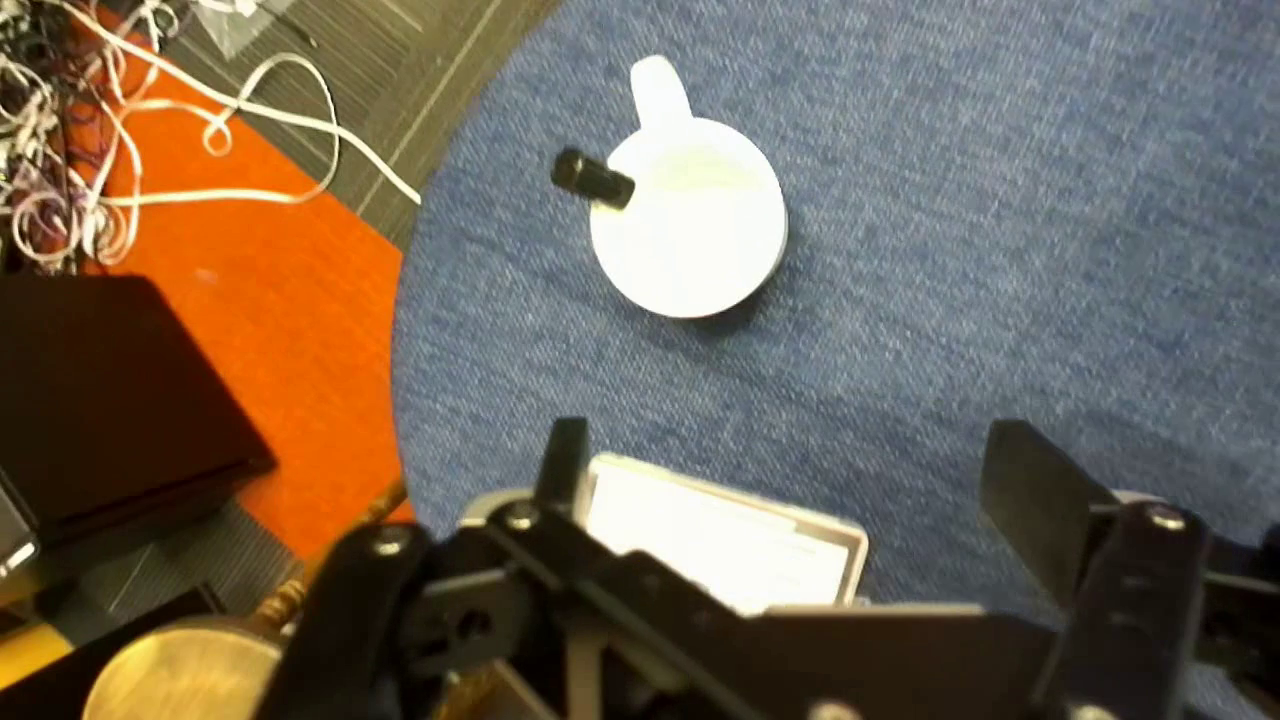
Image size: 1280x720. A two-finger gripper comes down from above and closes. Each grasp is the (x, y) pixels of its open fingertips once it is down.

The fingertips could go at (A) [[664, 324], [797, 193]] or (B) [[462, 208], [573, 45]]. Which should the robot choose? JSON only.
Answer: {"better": "A", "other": "misses"}

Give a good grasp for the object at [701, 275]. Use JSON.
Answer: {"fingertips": [[567, 219], [684, 49]]}

